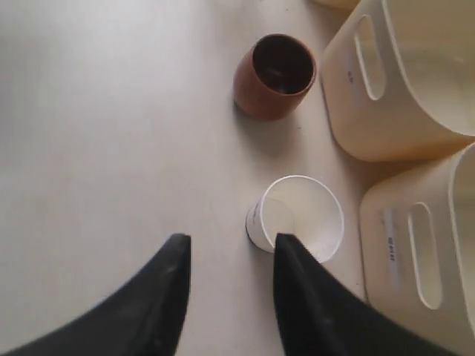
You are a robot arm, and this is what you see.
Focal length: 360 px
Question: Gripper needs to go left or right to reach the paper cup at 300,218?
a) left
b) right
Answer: b)

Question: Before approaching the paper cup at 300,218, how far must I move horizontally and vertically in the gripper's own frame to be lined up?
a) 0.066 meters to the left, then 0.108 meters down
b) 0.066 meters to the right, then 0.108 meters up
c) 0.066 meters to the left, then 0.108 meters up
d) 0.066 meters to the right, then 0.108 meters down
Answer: d)

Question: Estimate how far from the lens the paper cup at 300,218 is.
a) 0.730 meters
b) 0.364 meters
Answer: b)

